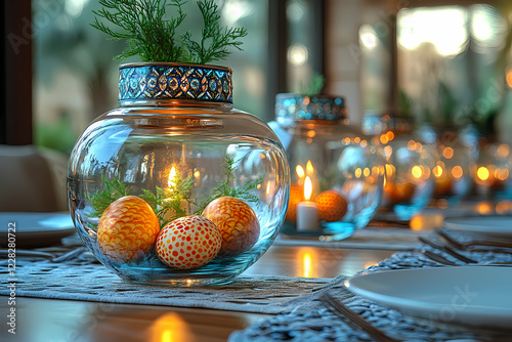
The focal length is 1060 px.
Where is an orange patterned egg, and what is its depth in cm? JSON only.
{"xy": [127, 229], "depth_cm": 96.0}
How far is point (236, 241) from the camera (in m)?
0.996
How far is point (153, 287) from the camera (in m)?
0.987
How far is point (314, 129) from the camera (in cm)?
151.7
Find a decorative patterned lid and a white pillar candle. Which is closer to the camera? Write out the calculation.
Decorative patterned lid: at (174, 82), depth ≈ 99.3 cm
White pillar candle: at (307, 210), depth ≈ 142.6 cm
Depths: 99.3 < 142.6
Answer: decorative patterned lid
